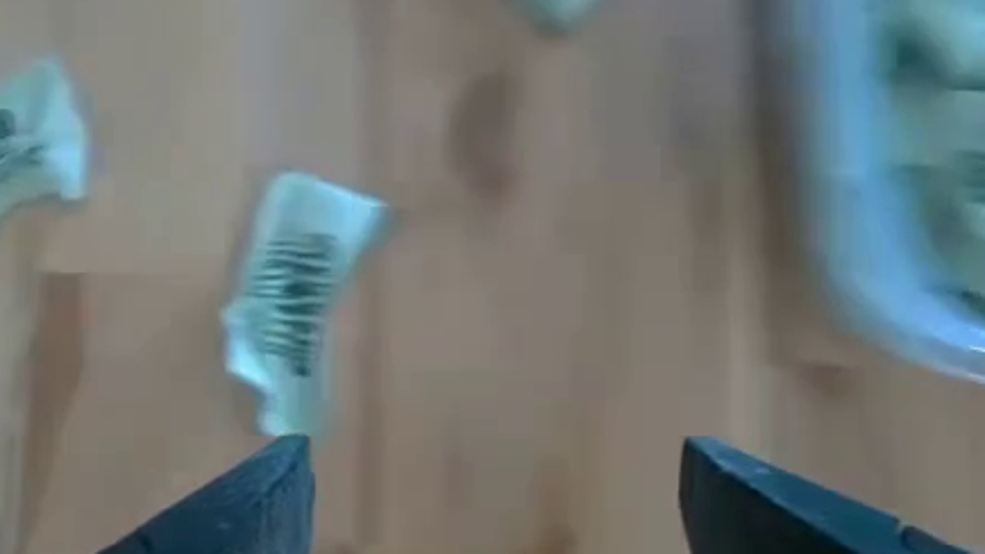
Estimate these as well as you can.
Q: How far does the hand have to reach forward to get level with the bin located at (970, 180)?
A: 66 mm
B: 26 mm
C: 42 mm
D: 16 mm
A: A
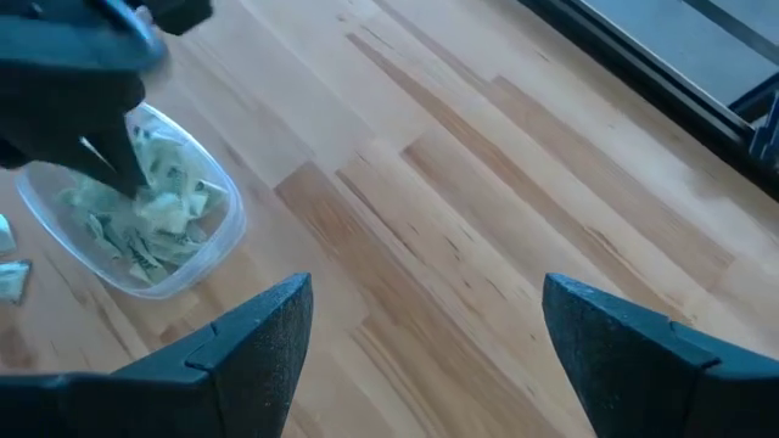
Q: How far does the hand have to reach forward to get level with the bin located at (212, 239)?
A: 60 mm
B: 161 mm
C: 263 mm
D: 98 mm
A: B
